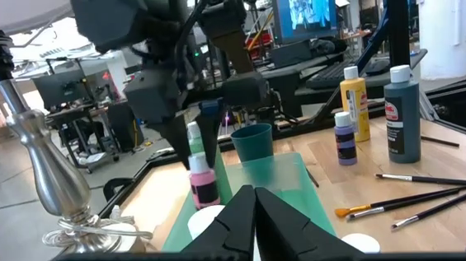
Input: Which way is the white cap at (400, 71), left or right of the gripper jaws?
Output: Should be right.
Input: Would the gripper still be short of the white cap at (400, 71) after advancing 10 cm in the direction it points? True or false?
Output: True
